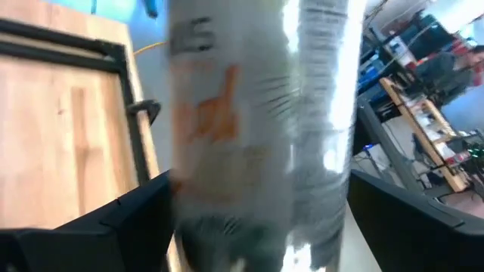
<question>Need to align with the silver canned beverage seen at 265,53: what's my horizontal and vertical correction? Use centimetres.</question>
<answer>left: 0.6, up: 5.4</answer>
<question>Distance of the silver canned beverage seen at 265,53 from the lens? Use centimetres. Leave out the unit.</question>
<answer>5.8</answer>
